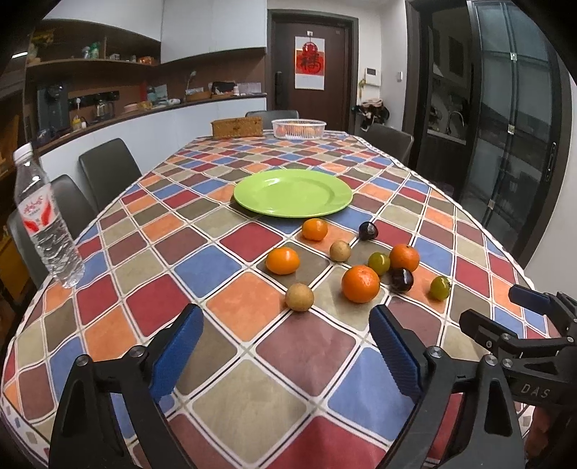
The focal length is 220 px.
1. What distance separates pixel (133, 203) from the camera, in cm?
42.7
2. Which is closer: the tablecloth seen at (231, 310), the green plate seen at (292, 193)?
tablecloth
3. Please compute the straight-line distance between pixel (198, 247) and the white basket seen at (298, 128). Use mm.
815
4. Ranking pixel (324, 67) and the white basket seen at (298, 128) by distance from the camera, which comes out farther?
pixel (324, 67)
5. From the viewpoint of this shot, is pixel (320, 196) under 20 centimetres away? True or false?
False.
